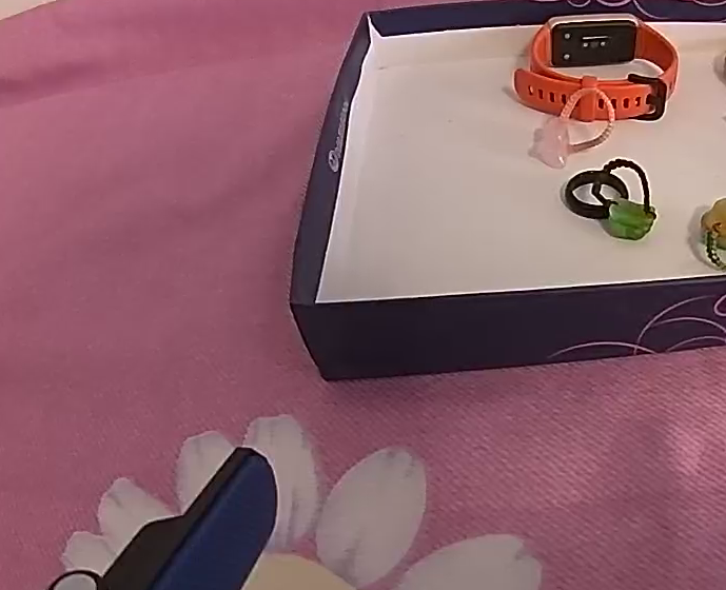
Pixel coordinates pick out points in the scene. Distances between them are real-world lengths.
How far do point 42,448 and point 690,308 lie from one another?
0.650 feet

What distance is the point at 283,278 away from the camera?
0.712 feet

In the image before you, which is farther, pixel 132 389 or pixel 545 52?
pixel 545 52

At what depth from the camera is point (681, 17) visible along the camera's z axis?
0.26 meters

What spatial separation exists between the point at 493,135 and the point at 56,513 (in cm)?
20.8

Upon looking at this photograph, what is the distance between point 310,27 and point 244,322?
23.2 centimetres

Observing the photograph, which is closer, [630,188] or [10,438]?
[10,438]

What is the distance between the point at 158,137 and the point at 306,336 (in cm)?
18.1

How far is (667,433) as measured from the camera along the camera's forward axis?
0.492ft

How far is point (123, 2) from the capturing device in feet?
1.25

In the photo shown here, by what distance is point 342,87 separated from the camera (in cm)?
24.5

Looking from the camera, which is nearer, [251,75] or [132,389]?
[132,389]

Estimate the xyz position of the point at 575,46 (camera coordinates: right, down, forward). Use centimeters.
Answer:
(9.3, -11.4, 26.8)

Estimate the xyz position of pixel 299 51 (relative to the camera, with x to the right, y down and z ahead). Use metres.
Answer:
(-0.040, -0.132, 0.340)

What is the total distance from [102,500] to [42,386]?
5.6 centimetres

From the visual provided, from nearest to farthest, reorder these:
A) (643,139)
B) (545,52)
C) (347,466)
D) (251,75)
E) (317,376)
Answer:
(347,466), (317,376), (643,139), (545,52), (251,75)

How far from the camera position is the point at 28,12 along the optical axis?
1.314 feet

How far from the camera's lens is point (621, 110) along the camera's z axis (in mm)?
237

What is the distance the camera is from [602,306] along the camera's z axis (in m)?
0.15

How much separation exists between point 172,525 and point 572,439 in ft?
0.34

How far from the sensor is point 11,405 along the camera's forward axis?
20.2 centimetres

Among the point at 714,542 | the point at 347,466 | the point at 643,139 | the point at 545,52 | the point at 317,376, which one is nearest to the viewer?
the point at 714,542

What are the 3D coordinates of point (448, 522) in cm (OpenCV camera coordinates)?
(1.9, 5.5, 14.9)
